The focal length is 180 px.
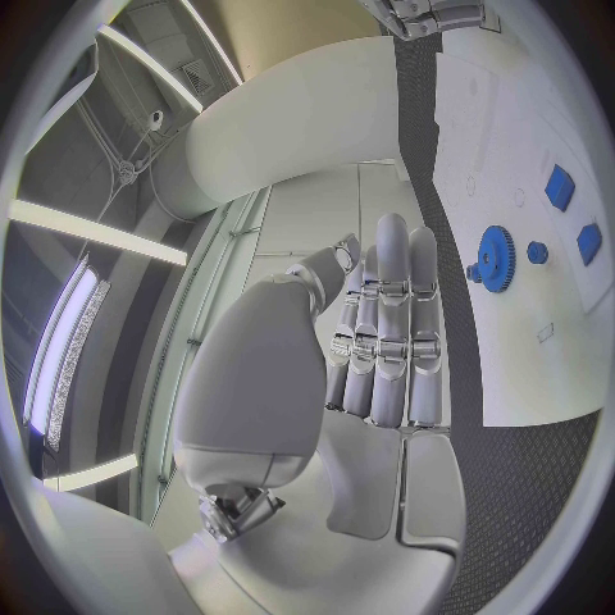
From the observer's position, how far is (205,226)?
4.860ft

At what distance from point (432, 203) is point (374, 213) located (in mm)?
929

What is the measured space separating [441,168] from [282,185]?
165.3 cm

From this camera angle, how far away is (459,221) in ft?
0.67

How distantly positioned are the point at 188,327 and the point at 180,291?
27.3cm

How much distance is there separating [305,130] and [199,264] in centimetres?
130.6

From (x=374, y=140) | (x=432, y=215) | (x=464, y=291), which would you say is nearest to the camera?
(x=464, y=291)

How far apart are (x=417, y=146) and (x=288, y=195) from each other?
4.484 ft

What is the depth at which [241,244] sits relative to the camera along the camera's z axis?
67.14 inches

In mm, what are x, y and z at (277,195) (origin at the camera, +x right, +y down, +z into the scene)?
(-318, -898, 1560)

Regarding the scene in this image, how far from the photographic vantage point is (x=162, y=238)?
1.34 meters

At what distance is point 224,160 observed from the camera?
1055 millimetres

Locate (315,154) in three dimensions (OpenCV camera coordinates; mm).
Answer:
(39, -815, 976)

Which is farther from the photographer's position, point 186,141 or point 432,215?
point 186,141

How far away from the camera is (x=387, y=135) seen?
777mm

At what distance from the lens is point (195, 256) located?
139.3cm

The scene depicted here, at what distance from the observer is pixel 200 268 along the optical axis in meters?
1.47

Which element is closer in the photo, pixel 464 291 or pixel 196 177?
pixel 464 291

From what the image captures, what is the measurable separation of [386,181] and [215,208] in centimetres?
163.5

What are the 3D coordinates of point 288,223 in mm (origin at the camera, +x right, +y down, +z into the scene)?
(-173, -571, 1374)

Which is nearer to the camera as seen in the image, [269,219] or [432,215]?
[432,215]

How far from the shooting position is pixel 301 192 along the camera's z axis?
144.9 cm

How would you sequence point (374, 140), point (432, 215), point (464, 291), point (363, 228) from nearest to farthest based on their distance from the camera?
point (464, 291), point (432, 215), point (374, 140), point (363, 228)
